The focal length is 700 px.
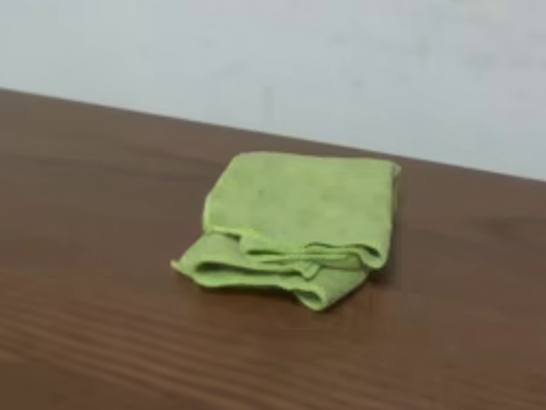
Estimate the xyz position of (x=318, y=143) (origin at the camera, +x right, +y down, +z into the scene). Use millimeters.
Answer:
(43, -56, 658)

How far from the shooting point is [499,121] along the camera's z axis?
0.61m

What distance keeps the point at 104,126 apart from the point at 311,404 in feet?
1.35

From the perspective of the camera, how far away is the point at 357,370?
0.37 meters

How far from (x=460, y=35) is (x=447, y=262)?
0.22 m

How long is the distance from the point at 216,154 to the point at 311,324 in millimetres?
253

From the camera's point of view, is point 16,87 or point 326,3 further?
point 16,87

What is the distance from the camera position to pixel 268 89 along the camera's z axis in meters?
0.68

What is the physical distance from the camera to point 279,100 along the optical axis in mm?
682

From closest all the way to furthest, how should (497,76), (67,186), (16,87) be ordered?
(67,186), (497,76), (16,87)

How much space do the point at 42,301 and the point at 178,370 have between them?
0.11 meters

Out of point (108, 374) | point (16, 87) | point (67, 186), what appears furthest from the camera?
point (16, 87)

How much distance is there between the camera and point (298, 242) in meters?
0.42

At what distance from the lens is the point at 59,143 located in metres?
0.64

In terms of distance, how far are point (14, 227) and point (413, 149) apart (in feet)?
1.15

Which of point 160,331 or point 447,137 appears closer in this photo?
point 160,331

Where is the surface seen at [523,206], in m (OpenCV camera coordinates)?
(0.201, 0.001, 0.550)

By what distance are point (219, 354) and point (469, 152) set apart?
0.35 meters

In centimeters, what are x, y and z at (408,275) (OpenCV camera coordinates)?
(9.0, 4.6, 45.6)

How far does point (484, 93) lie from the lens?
60.7 centimetres

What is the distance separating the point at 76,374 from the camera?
1.204ft

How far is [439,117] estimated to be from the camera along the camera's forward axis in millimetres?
629

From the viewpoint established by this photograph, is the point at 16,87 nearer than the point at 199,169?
No
